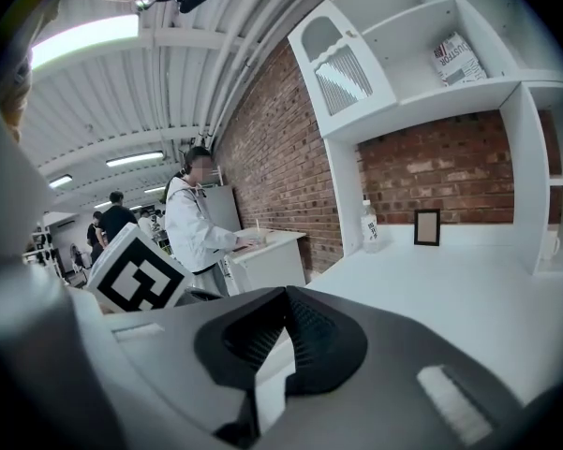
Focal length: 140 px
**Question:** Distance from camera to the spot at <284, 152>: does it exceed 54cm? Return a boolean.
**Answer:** True

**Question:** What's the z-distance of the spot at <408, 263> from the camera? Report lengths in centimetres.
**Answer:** 37.4cm.

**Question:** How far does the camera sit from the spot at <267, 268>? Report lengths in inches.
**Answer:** 38.2in.

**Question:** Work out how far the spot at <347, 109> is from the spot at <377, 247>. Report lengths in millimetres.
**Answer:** 534mm.

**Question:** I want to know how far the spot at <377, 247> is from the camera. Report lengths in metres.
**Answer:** 0.515m.

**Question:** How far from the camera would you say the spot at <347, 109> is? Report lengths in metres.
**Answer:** 0.355m.

